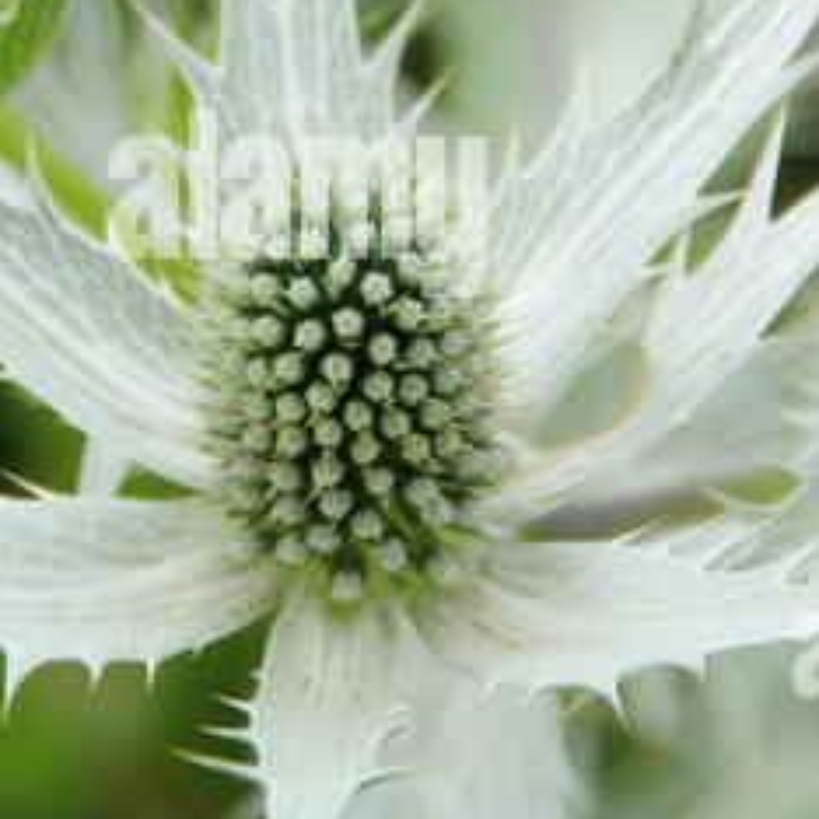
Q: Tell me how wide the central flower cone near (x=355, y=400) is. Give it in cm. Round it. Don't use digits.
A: two centimetres
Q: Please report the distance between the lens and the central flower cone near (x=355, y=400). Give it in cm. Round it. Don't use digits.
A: twenty-three centimetres
